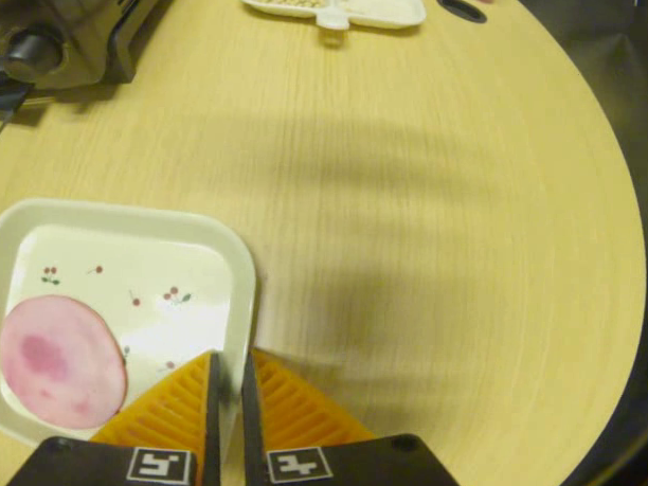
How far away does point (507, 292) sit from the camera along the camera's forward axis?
0.169 m

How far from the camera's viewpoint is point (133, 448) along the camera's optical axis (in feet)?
0.197

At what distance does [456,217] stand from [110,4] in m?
0.248

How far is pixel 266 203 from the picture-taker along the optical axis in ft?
0.536

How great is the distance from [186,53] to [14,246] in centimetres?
18.7

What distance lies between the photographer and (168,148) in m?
0.165

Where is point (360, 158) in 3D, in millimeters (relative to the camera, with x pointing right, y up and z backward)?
(22, 51, -178)

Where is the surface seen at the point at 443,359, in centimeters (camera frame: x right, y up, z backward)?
(6.4, -6.5, -15.4)

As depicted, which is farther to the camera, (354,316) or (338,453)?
(354,316)

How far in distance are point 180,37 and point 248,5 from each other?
7.2 cm

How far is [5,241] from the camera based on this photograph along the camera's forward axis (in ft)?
0.392

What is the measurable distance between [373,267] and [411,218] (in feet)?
0.118

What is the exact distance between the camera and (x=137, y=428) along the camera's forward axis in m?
0.076

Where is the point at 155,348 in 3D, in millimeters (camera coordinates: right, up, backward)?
(-74, -57, -134)

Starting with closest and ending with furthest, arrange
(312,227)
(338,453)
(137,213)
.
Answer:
(338,453) < (137,213) < (312,227)

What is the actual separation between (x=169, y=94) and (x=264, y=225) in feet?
0.382

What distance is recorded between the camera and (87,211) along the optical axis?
5.23 inches

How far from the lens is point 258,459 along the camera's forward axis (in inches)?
2.83

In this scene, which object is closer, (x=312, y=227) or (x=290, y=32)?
(x=312, y=227)

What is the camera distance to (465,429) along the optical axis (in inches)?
5.72

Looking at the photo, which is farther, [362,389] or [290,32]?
[290,32]

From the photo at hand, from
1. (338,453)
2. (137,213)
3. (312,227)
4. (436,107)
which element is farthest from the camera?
(436,107)

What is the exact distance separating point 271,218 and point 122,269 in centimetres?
7.9
